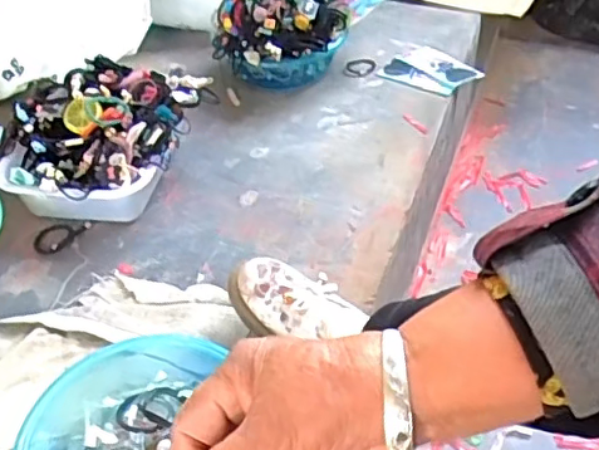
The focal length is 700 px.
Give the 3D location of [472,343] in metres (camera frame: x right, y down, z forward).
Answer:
(0.070, 0.048, 0.283)

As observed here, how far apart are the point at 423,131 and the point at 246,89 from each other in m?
0.306

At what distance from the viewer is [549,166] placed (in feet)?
4.246

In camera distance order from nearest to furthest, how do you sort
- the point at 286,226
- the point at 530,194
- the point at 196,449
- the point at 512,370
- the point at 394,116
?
the point at 512,370 < the point at 196,449 < the point at 286,226 < the point at 394,116 < the point at 530,194

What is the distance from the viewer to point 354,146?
105.6cm

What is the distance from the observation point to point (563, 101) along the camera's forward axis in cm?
145.6

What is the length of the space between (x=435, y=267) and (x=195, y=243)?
1.353 ft

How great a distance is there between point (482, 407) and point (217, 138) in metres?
0.861

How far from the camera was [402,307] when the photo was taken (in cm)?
66.2

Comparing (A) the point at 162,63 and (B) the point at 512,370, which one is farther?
(A) the point at 162,63

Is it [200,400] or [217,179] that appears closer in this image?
[200,400]

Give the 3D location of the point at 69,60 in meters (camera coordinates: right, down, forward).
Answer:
(-0.394, -0.281, 1.199)

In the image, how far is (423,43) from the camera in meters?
1.290

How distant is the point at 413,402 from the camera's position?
0.283 m

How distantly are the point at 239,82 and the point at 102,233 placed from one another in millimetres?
371

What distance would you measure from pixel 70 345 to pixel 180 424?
52.3 centimetres

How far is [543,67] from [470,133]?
0.998ft

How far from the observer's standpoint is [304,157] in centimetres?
105.1

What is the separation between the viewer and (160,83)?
1013 millimetres

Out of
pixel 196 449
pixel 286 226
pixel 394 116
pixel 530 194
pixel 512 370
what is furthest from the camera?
pixel 530 194

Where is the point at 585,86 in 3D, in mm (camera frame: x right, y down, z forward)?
(615, -298, 1497)

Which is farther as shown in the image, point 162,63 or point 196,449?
point 162,63

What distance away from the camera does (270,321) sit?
2.341 ft
